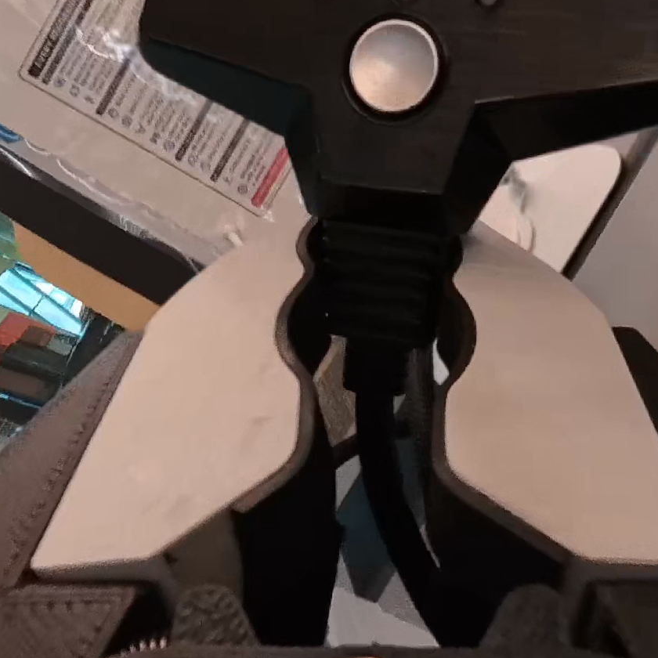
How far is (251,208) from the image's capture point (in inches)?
16.30

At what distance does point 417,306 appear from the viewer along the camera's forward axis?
11.3cm

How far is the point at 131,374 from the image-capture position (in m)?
0.089

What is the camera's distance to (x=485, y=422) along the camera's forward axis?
8.0cm

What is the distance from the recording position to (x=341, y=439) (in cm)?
50.1

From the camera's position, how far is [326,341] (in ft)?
0.370

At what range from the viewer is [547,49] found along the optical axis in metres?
0.087

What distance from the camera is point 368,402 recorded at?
0.122 metres

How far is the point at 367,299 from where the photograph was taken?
0.115 meters

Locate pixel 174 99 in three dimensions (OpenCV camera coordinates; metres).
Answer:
(-0.098, -0.152, 0.404)
